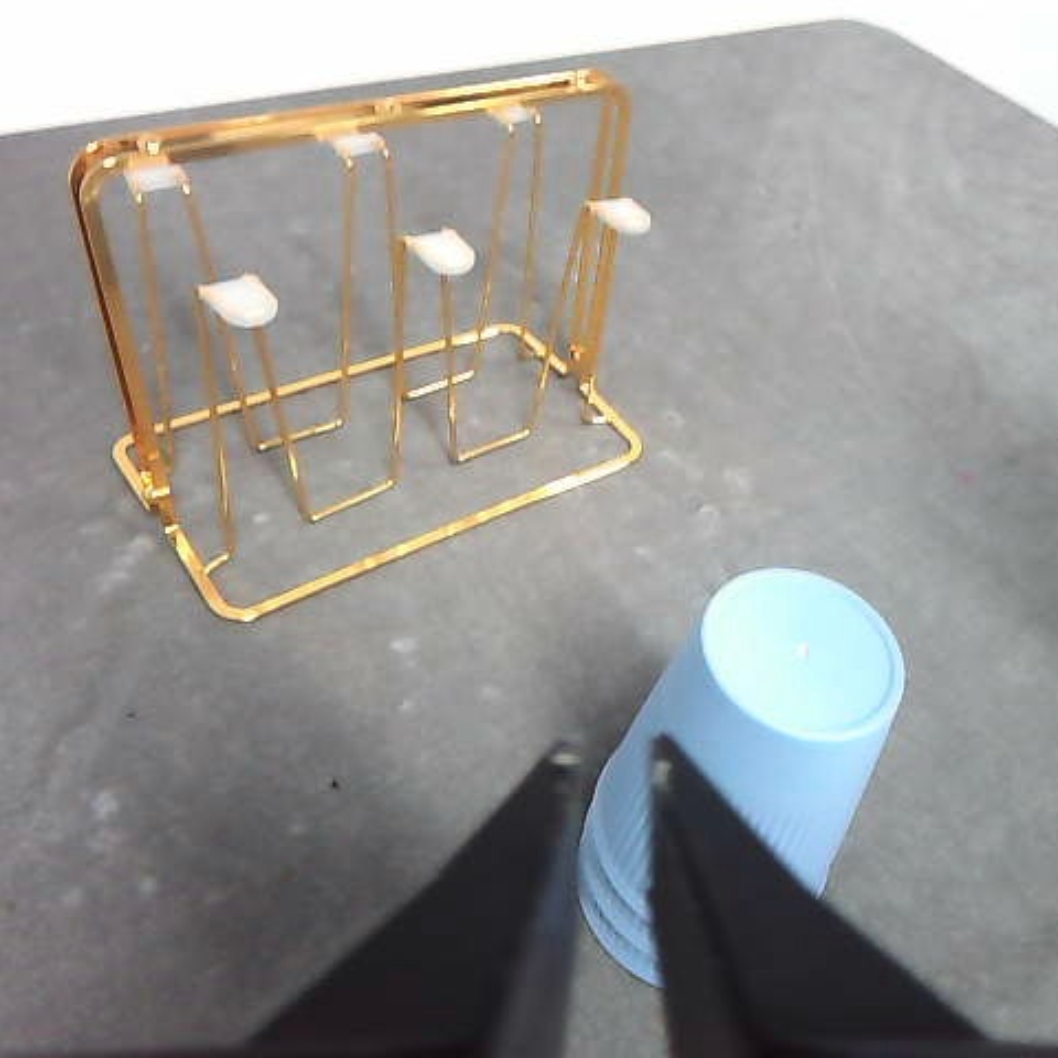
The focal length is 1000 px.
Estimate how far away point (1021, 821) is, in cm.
41.6
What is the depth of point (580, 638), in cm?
44.4
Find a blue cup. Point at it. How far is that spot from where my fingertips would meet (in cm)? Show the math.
Where the fingertips would meet: pixel (622, 771), depth: about 12.3 cm
Blue cup: pixel (781, 693), depth: about 27.6 cm
Forward = object depth - fingertip depth = 27.6 - 12.3 = 15.3 cm
Right of the fingertips: about 4.5 cm
Down from the fingertips: about 1.5 cm
Straight-line distance = sqrt(forward^2 + right^2 + down^2) = sqrt(15.3^2 + 4.5^2 + 1.5^2) = 16.0 cm
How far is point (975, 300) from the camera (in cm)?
69.0
